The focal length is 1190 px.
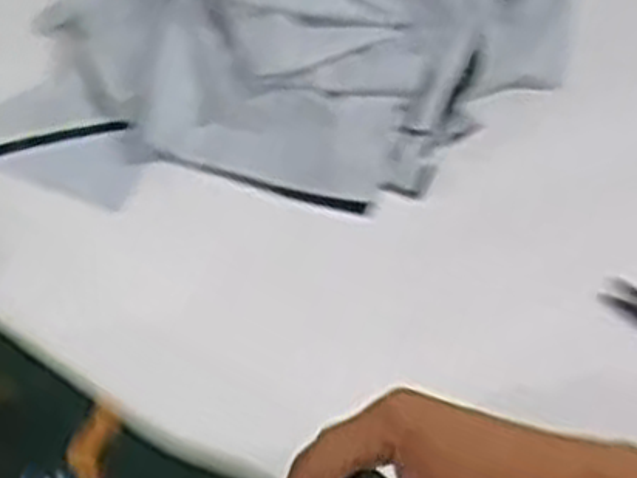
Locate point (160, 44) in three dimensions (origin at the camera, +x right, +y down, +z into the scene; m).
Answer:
(-0.117, -0.143, 0.863)

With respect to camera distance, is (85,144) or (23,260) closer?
(23,260)

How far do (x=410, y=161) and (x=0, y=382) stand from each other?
333 mm

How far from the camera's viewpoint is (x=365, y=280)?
2.669 feet

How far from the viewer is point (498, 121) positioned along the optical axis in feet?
2.996

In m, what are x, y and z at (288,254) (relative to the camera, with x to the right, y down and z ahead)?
(-0.021, 0.010, 0.812)

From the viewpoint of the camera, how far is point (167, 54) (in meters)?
0.861

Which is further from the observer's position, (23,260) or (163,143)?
(163,143)

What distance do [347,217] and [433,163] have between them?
3.18 inches

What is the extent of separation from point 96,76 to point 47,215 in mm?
129

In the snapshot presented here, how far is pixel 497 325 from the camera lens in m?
0.794

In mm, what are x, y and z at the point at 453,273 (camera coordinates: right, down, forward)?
(92, 23, 824)

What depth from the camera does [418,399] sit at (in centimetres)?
52.8

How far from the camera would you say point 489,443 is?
519 millimetres

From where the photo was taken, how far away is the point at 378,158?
85.2 cm

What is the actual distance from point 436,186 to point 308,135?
0.099 meters

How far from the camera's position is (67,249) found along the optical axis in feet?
2.566

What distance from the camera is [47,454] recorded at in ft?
2.180

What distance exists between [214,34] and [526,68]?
260 mm

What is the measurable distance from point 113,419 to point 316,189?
0.233 meters
